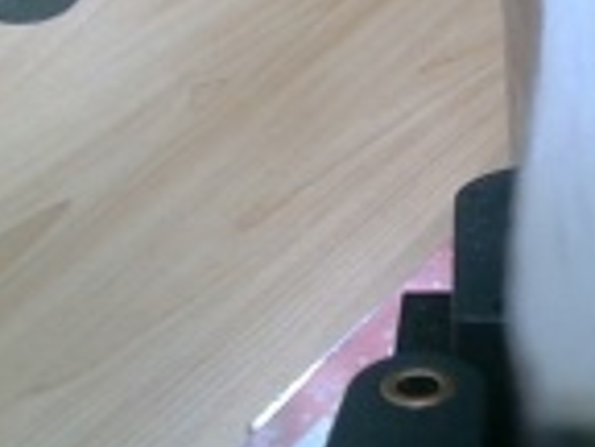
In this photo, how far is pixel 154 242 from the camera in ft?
1.147

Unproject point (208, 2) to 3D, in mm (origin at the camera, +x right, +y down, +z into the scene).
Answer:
(-39, -101, 421)

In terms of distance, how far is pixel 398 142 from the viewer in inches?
15.03

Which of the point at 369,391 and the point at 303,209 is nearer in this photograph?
the point at 369,391

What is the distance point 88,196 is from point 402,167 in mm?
122

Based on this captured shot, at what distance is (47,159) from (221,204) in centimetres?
6.8

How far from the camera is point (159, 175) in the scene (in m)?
0.366

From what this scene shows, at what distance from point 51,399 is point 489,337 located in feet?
0.849

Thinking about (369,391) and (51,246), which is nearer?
(369,391)

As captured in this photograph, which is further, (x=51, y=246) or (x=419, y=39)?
(x=419, y=39)

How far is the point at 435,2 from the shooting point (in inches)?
17.01

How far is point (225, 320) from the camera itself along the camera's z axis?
33.3 centimetres

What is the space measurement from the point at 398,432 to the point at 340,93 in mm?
336

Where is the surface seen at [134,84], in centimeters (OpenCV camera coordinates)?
(-6.6, -5.8, 39.1)

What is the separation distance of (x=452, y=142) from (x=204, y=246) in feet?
0.375

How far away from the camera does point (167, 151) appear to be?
373 millimetres

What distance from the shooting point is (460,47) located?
0.415 meters

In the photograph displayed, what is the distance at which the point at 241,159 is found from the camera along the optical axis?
37.3cm

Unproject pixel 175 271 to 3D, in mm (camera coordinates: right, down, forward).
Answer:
(-43, 17, 343)

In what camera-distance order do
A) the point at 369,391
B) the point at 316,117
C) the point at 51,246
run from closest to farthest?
the point at 369,391, the point at 51,246, the point at 316,117

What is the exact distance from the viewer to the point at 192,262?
346mm

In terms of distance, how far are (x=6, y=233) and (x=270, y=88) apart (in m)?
0.119

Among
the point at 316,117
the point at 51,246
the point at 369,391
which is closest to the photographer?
the point at 369,391
